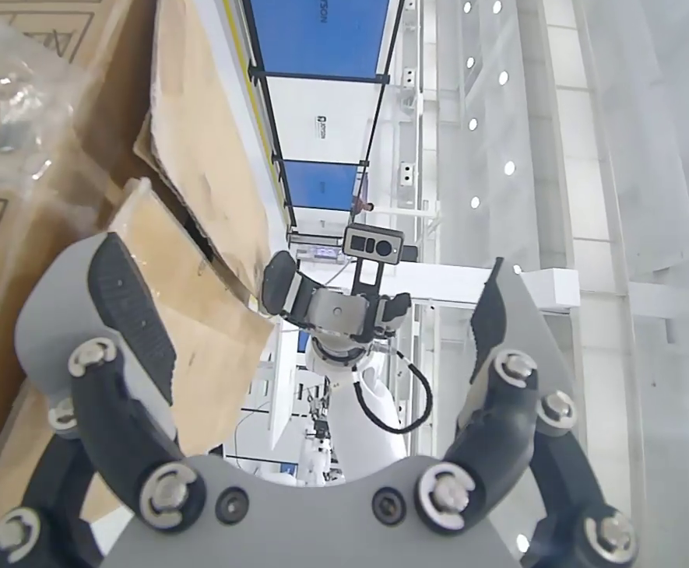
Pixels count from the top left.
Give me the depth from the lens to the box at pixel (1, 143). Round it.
10 cm.
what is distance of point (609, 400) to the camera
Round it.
693 cm.
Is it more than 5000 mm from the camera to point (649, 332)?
Yes.
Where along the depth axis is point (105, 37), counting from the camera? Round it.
11 cm.
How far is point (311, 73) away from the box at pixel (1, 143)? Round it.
326 cm.
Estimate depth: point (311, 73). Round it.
288 cm.
